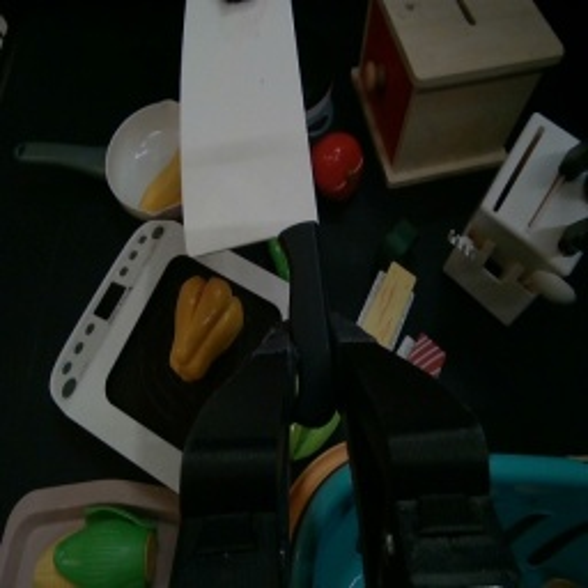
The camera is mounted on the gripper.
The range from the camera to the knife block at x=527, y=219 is 26 centimetres.
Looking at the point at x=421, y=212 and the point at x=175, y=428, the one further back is the point at x=421, y=212.
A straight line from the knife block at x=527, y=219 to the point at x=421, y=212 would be 14 centimetres long.
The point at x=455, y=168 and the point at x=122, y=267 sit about 37 centimetres from each other.
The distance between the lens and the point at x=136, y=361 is 29 centimetres.
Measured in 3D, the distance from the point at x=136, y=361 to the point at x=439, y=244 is 31 centimetres.
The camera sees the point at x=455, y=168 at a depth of 42 centimetres.
